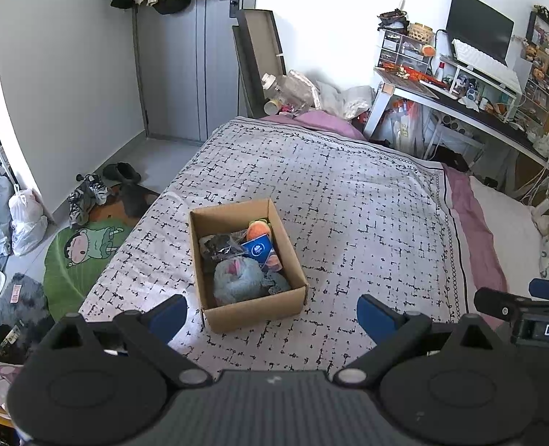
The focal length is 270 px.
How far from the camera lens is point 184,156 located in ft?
5.267

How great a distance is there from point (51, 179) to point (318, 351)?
1470 mm

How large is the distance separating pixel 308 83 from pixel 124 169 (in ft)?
3.671

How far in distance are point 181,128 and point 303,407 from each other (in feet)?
6.099

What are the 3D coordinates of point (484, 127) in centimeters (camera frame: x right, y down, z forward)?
(76.3, -35.8, 72.2)

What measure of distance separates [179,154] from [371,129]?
117.2cm

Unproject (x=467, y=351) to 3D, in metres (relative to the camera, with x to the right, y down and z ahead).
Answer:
(0.058, 0.037, 0.058)

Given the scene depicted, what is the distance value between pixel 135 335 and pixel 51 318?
3.750ft

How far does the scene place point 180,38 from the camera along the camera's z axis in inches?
48.51

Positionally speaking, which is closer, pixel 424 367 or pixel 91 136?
pixel 424 367

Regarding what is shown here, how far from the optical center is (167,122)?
5.433 feet

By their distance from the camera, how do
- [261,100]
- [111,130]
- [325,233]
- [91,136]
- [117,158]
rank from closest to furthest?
1. [325,233]
2. [261,100]
3. [91,136]
4. [111,130]
5. [117,158]

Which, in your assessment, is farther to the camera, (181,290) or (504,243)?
(504,243)

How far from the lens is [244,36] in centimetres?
85.5

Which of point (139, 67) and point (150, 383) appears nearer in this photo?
point (150, 383)

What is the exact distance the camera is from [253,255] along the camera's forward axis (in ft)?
1.567

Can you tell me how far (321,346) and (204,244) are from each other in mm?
277

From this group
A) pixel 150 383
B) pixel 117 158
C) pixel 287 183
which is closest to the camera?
pixel 150 383

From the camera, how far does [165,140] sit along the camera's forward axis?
1.734 meters

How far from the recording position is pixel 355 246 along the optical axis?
549 mm

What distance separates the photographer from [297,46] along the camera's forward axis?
1.143 metres

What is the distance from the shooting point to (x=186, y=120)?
1.609 meters

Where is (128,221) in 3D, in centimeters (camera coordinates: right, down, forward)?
(-70.7, -1.3, 117.6)
